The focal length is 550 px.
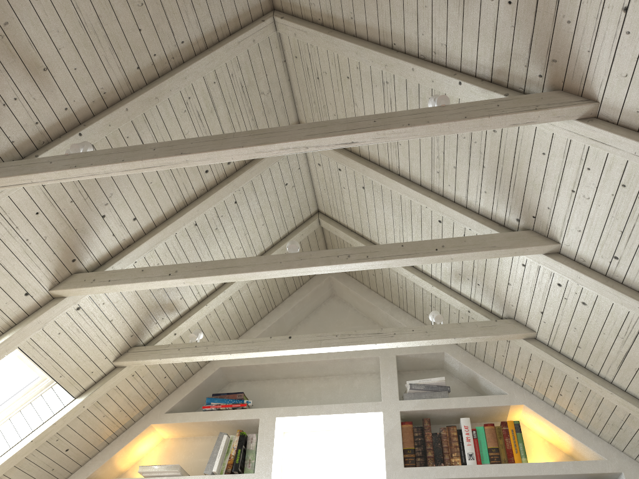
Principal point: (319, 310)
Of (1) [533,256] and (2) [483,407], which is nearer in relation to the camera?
(1) [533,256]

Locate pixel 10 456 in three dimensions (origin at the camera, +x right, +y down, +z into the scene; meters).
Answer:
(-1.50, 0.71, 2.67)

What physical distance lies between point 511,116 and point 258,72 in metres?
1.32

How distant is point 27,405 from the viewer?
2828 millimetres

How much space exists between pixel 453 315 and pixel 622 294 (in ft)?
3.61

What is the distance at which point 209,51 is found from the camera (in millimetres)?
2261

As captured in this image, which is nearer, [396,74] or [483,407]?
[396,74]

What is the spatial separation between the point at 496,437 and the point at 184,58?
2.33 metres

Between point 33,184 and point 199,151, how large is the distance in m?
0.62

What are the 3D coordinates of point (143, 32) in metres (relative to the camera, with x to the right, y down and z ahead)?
(-0.66, -1.05, 2.07)

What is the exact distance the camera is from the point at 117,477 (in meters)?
3.26

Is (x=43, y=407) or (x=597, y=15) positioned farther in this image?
(x=43, y=407)

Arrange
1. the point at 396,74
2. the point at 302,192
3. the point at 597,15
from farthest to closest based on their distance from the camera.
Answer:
the point at 302,192
the point at 396,74
the point at 597,15

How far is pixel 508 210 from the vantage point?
2162mm

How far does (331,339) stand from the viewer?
2.71 meters

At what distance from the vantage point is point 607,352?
2.29 meters

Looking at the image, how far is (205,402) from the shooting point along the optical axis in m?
3.46

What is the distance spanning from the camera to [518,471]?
2715mm

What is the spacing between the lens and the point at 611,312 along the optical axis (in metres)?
2.12

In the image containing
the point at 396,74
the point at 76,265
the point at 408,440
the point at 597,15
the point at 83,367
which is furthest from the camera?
the point at 408,440

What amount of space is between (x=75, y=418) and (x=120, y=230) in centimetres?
109

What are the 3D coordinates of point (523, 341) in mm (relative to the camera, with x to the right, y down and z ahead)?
(967, 146, 2605)

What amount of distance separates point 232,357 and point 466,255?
1.28 meters
